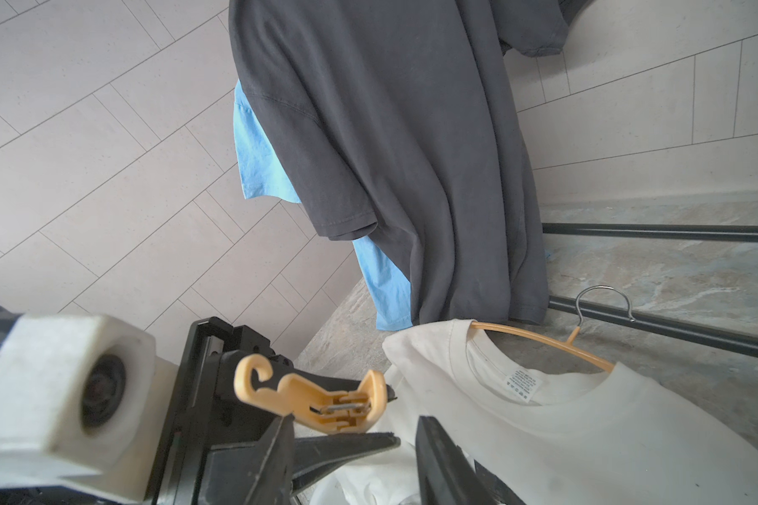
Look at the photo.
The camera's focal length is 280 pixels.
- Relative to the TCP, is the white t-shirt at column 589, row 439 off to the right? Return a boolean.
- True
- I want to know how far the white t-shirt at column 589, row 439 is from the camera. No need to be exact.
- I'd say 24 centimetres.
